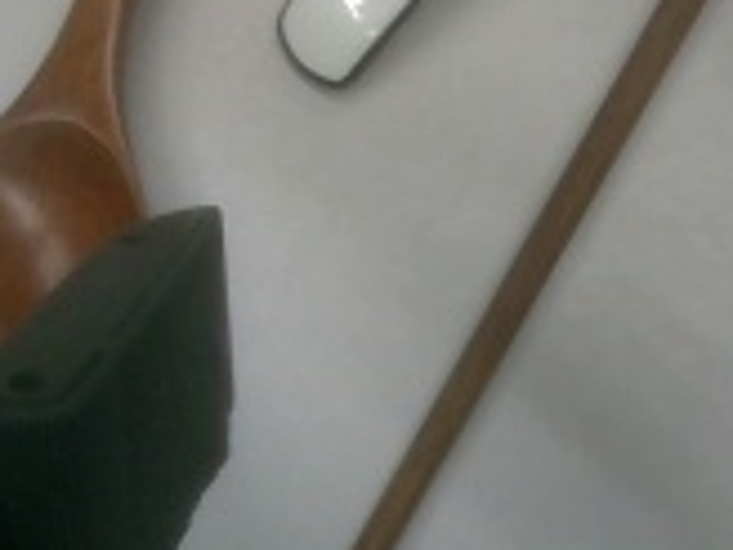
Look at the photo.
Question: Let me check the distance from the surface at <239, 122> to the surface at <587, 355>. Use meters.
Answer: 0.068

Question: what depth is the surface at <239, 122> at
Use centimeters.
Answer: 16.3

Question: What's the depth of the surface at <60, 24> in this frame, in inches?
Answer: 6.6

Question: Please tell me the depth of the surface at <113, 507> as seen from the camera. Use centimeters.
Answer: 7.5

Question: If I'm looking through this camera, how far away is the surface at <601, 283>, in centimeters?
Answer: 15.4

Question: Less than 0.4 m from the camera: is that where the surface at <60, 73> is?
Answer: yes

